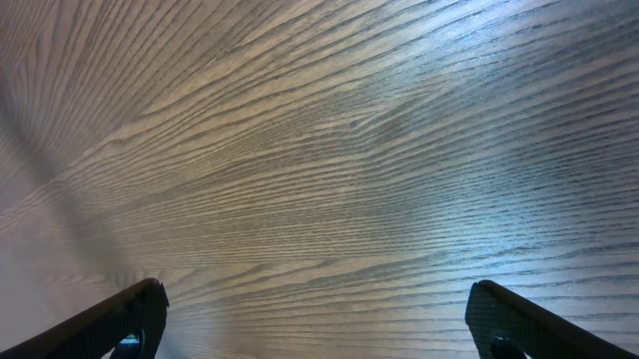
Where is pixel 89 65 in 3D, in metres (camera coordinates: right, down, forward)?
(-0.215, -0.107, 0.303)

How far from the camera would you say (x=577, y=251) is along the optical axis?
155 mm

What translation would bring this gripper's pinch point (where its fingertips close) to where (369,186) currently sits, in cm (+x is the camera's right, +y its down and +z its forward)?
(3.3, -2.9, 10.5)

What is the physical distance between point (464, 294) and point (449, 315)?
0.02 metres

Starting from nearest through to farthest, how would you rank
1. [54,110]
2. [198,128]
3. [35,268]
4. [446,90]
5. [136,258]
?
[446,90] < [198,128] < [54,110] < [136,258] < [35,268]

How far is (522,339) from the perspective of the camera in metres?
0.07

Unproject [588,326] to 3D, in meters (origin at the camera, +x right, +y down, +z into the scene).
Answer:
(0.140, 0.077, 0.166)

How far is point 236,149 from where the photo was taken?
9.66 inches

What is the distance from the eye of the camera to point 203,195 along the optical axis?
0.950ft

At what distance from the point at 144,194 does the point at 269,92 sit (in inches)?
8.47

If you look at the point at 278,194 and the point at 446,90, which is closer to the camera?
the point at 446,90

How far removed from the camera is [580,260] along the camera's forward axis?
15.5cm

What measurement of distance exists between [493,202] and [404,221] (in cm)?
5.0

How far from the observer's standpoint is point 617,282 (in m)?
0.15

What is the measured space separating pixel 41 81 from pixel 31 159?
17.2 cm

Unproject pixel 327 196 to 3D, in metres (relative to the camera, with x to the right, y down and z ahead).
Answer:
(0.008, 0.013, 0.219)

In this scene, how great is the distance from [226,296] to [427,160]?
263mm

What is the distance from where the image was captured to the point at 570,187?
0.15m

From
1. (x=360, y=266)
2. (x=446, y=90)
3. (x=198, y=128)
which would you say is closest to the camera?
(x=446, y=90)

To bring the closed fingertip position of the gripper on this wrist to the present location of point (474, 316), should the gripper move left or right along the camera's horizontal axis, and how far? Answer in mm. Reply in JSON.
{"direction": "right", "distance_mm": 45}

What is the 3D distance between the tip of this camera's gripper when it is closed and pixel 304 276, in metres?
0.17

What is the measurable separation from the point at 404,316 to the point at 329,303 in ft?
0.20

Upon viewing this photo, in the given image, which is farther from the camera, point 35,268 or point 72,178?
point 35,268

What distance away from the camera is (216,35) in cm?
21.4

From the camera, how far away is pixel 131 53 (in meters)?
0.27

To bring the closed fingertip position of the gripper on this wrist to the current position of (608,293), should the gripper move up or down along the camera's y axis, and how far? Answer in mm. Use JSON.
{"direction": "down", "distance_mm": 21}
